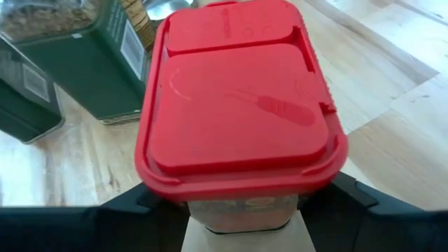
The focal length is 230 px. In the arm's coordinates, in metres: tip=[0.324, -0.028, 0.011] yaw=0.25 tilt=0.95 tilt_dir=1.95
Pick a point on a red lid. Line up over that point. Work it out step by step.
Red lid: at (238, 108)
Where the gripper would land: (245, 163)
Offset right in the picture ≈ 0.004 m
Offset up in the picture ≈ -0.010 m (measured in the arm's xy plane; from this camera angle, the point appears above the landing spot)
Picture right, in the arm's axes = (cos(yaw), sin(yaw)) = (cos(0.25), sin(0.25)) = (0.969, 0.247)
Picture up, in the arm's axes = (-sin(yaw), cos(yaw)) = (-0.247, 0.969)
Move = offset right × picture right + offset up × picture up = 0.004 × (0.969, 0.247) + (-0.010) × (-0.247, 0.969) = (0.006, -0.009) m
Target = tip + move = (0.324, -0.028) + (0.006, -0.009) = (0.330, -0.037) m
Length of the move = √(0.006² + (-0.009)²) = 0.011 m
Already lined up (within 0.02 m)? 0.011 < 0.02, so yes
